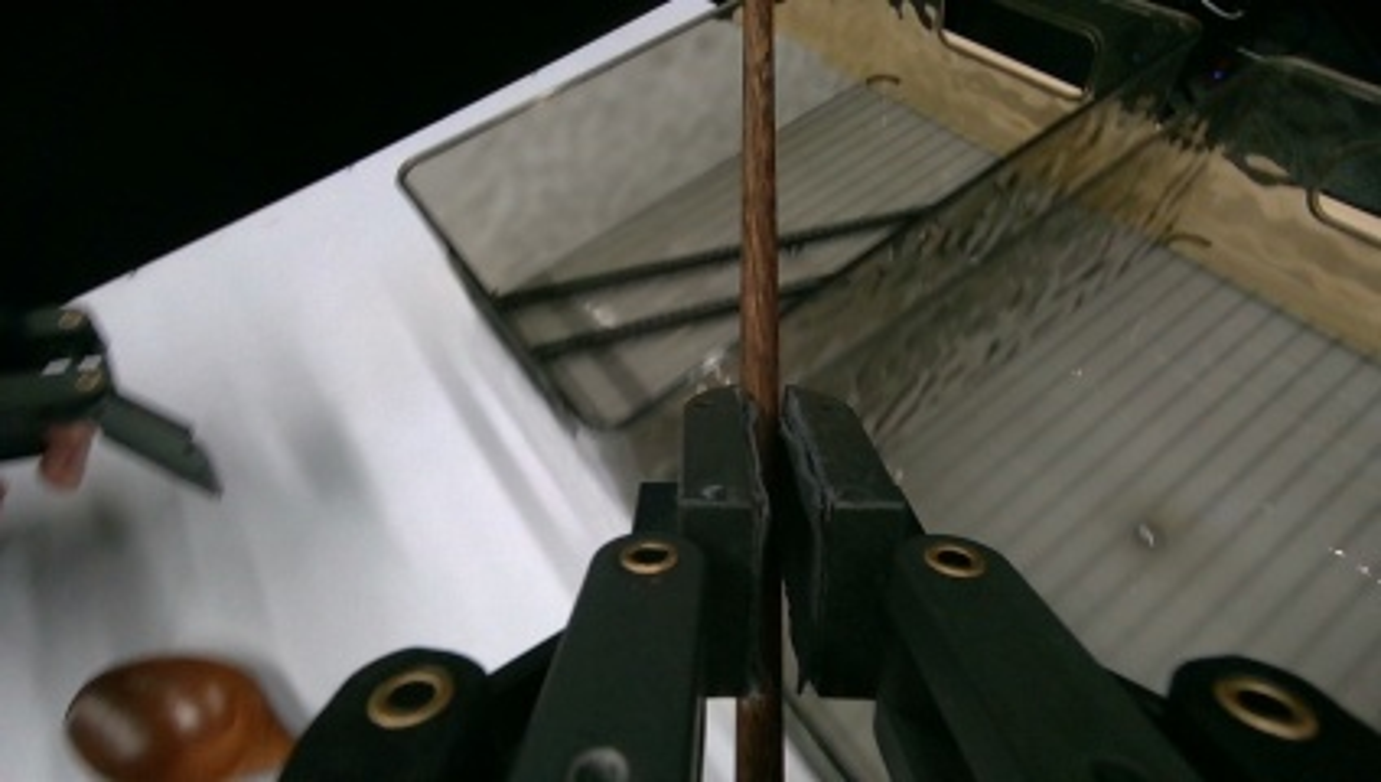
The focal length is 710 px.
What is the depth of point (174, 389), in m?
0.329
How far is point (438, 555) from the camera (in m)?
0.257
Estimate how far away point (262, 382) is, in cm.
32.3
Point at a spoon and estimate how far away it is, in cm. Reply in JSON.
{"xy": [174, 721], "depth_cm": 21.8}
